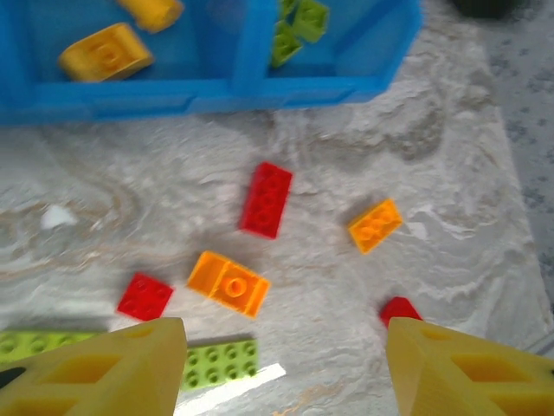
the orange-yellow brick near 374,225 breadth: 3 cm
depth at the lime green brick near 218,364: 28 cm
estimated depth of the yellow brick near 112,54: 26 cm
